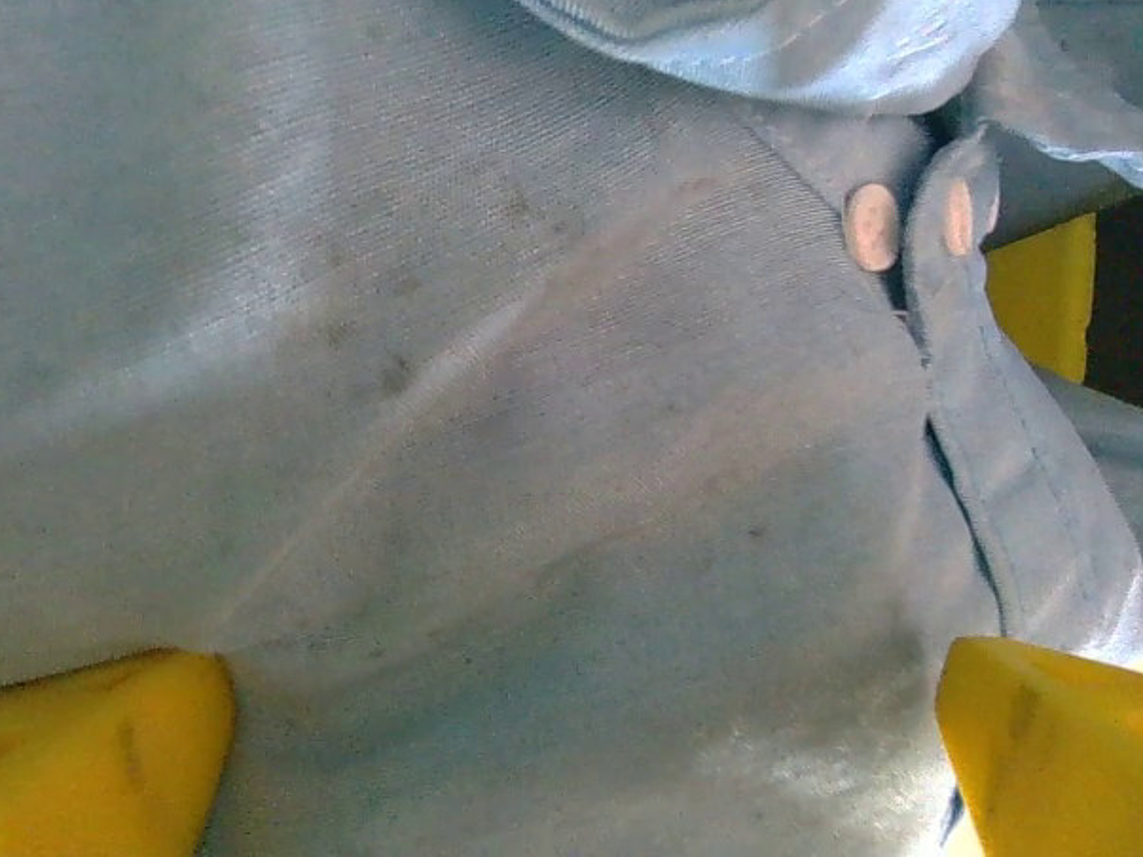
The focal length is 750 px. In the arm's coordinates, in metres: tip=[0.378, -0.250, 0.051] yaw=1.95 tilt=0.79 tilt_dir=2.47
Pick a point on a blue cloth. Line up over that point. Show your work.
Blue cloth: pixel (531, 421)
Where the gripper would land: (581, 678)
Error right in the picture: about -0.003 m
Error up in the picture: about 0.032 m
Picture right, in the arm's axes = (cos(yaw), sin(yaw)) = (cos(1.95), sin(1.95)) = (-0.370, 0.929)
Picture up, in the arm's axes = (-sin(yaw), cos(yaw)) = (-0.929, -0.370)
Move = error right * picture right + error up * picture up = -0.003 * (-0.370, 0.929) + 0.032 * (-0.929, -0.370) = (-0.029, -0.015) m
Target = tip + move = (0.378, -0.250) + (-0.029, -0.015) = (0.349, -0.265) m
Length of the move = sqrt((-0.029)^2 + (-0.015)^2) = 0.033 m
Lined up before moving (within 0.02 m)? 0.033 >= 0.02, so no
